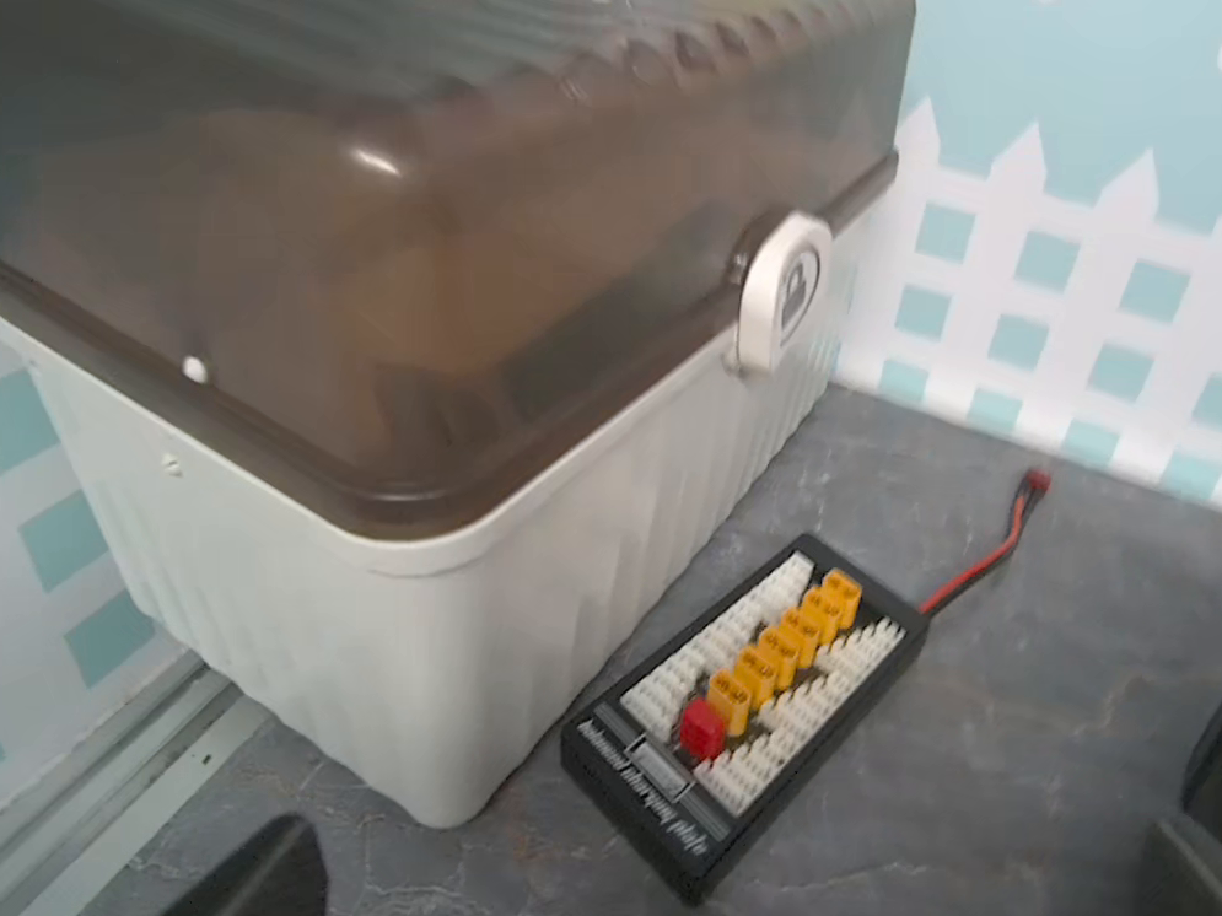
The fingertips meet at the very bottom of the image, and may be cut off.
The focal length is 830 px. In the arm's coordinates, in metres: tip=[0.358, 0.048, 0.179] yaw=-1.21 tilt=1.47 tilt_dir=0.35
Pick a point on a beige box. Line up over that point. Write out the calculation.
Beige box: pixel (399, 257)
Where the gripper would land: below the image
Gap right in the image ≈ -0.065 m
Gap up in the image ≈ 0.094 m
Image right, in the arm's axes = (cos(yaw), sin(yaw)) = (cos(-1.21), sin(-1.21)) = (0.353, -0.936)
Image up, in the arm's axes = (-sin(yaw), cos(yaw)) = (0.936, 0.353)
Move = gap right × image right + gap up × image up = -0.065 × (0.353, -0.936) + 0.094 × (0.936, 0.353) = (0.065, 0.094) m
Target = tip + move = (0.358, 0.048) + (0.065, 0.094) = (0.423, 0.142) m
Distance to move = √(0.065² + 0.094²) = 0.114 m
Lined up to begin with (within 0.02 m)? 0.114 ≥ 0.02, so no
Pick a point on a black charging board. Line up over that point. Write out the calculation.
Black charging board: pixel (743, 705)
Where the gripper would land: below the image
Gap right in the image ≈ 0.030 m
Gap up in the image ≈ 0.136 m
Image right, in the arm's axes = (cos(yaw), sin(yaw)) = (cos(-1.21), sin(-1.21)) = (0.353, -0.936)
Image up, in the arm's axes = (-sin(yaw), cos(yaw)) = (0.936, 0.353)
Move = gap right × image right + gap up × image up = 0.030 × (0.353, -0.936) + 0.136 × (0.936, 0.353) = (0.138, 0.020) m
Target = tip + move = (0.358, 0.048) + (0.138, 0.020) = (0.496, 0.068) m
Distance to move = √(0.138² + 0.020²) = 0.139 m
Lined up to begin with (within 0.02 m)? 0.139 ≥ 0.02, so no
